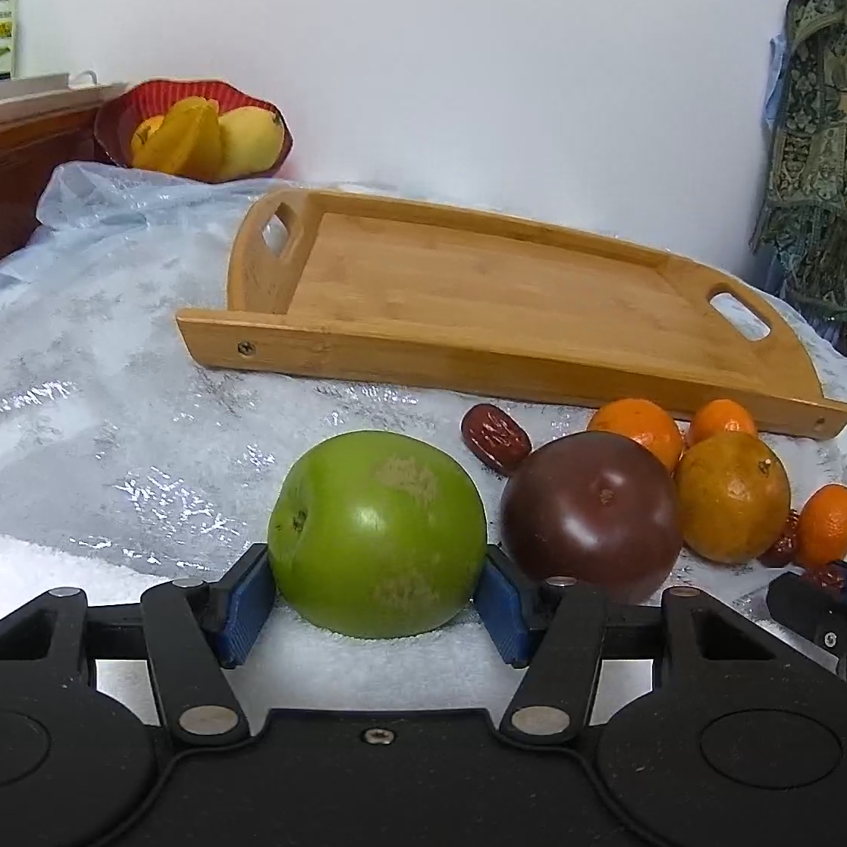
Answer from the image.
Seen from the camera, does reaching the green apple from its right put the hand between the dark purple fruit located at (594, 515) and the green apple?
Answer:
yes
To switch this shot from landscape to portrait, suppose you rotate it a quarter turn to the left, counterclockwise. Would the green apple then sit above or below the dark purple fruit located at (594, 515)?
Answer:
below
